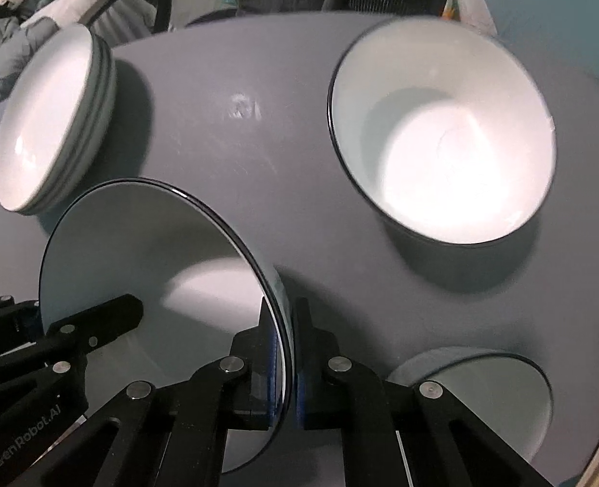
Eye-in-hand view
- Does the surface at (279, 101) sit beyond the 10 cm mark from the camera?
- Yes.
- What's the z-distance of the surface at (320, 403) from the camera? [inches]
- 2.7 in.
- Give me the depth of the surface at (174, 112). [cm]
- 19.9 cm.
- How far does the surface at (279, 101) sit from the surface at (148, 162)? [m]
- 0.108 m.
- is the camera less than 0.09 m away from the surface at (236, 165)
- No.
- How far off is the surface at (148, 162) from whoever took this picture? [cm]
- 20.1 cm.
